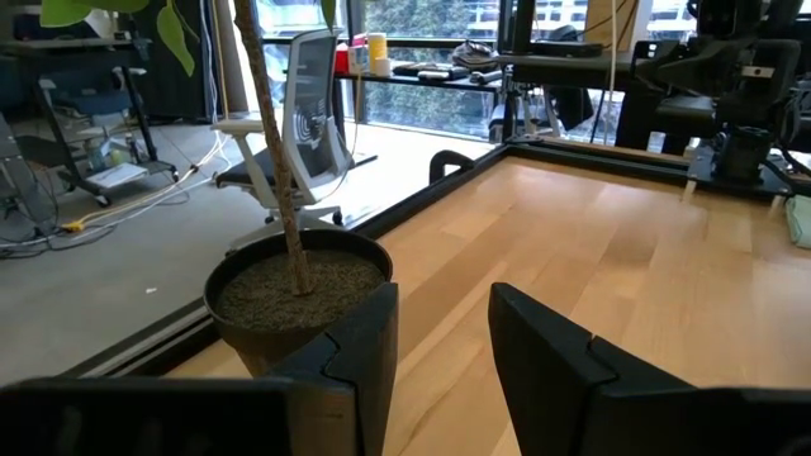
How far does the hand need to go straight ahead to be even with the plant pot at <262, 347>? 10.5 centimetres.
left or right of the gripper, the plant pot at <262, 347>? Left.
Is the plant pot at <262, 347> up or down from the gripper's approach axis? Down.
